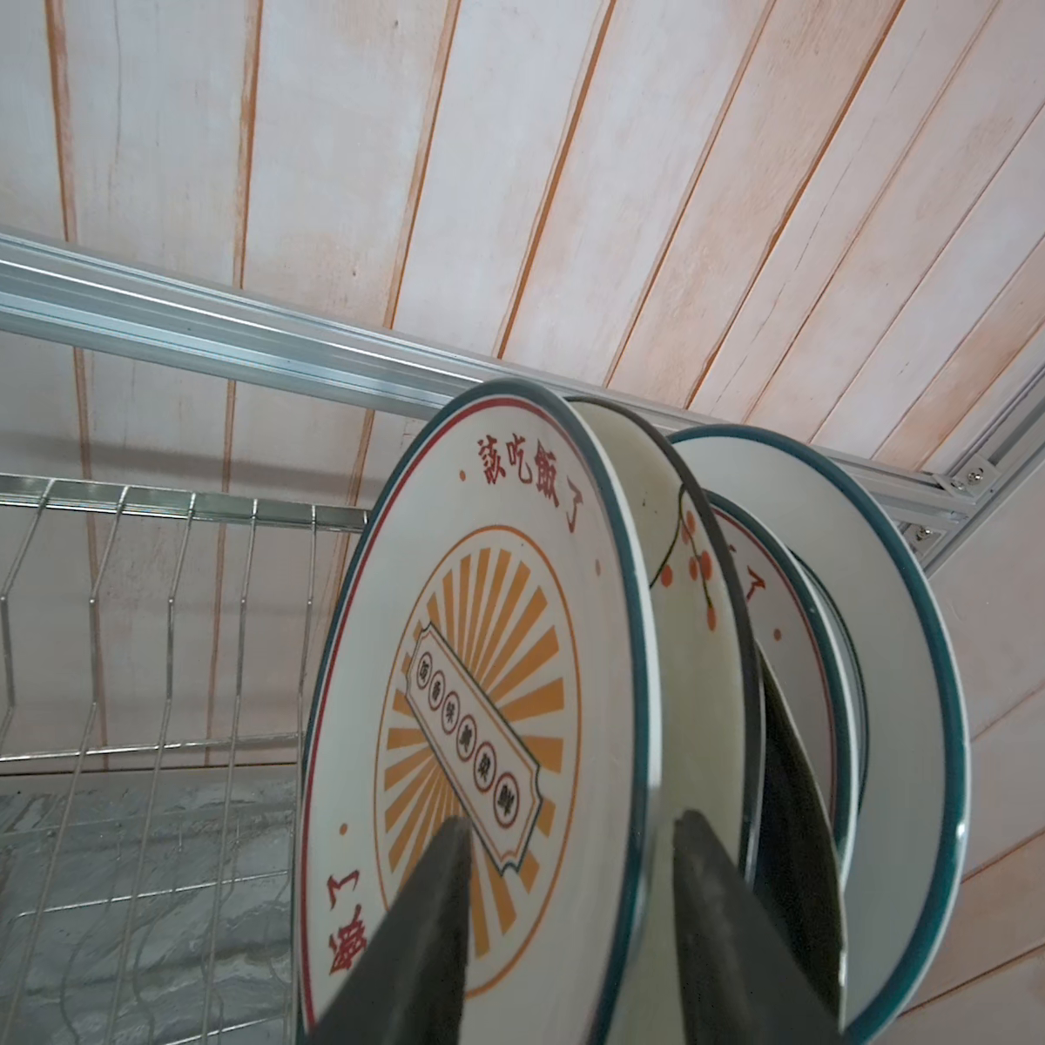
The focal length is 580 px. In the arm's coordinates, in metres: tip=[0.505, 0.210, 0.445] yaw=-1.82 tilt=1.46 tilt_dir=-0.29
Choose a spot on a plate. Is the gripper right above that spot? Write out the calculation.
Plate: pixel (486, 691)
Going straight down, the gripper lands at: (489, 1000)
Gap right in the picture ≈ -0.015 m
Gap up in the picture ≈ 0.061 m
Picture right, in the arm's axes = (cos(yaw), sin(yaw)) = (cos(-1.82), sin(-1.82)) = (-0.247, -0.969)
Picture up, in the arm's axes = (-sin(yaw), cos(yaw)) = (0.969, -0.247)
Move = gap right × picture right + gap up × picture up = -0.015 × (-0.247, -0.969) + 0.061 × (0.969, -0.247) = (0.063, -0.001) m
Target = tip + move = (0.505, 0.210) + (0.063, -0.001) = (0.568, 0.209) m
Length of the move = √(0.063² + (-0.001)²) = 0.063 m
Lined up (within 0.02 m)? 0.063 ≥ 0.02, so no
